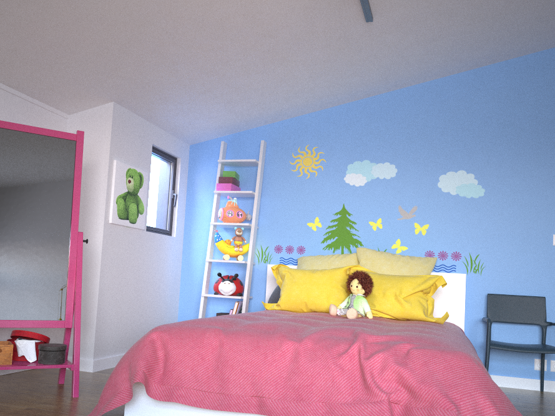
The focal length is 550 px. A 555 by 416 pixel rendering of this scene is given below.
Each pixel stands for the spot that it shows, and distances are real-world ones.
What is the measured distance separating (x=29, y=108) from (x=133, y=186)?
2.85 ft

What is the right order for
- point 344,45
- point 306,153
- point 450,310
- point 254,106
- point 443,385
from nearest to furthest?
point 443,385 → point 344,45 → point 450,310 → point 254,106 → point 306,153

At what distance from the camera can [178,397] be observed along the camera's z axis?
7.59ft

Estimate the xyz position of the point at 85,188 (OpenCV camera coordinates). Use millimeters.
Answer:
(-1324, -137, 3813)

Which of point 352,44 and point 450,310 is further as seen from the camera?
point 450,310

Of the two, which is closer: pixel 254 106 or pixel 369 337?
pixel 369 337

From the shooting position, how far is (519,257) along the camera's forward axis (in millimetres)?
4087

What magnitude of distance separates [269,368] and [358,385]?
1.24ft

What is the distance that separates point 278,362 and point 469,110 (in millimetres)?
2874

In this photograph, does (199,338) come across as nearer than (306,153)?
Yes

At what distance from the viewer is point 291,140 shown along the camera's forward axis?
473 centimetres

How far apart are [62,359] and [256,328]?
3.68 ft

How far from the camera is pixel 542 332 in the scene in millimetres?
3887

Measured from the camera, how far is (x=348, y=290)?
11.9ft

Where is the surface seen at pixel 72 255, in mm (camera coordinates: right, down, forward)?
(-1158, 267, 3088)

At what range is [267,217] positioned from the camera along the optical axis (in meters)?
4.69

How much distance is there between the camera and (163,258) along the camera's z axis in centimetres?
454

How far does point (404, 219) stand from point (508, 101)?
1.17 m

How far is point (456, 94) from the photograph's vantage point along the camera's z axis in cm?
439

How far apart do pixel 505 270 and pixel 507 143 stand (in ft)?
3.16

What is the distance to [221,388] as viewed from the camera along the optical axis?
91.1 inches

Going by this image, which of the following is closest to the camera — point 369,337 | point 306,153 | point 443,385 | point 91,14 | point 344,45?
point 443,385

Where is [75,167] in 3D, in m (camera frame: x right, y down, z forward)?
(-1.16, -0.23, 3.19)
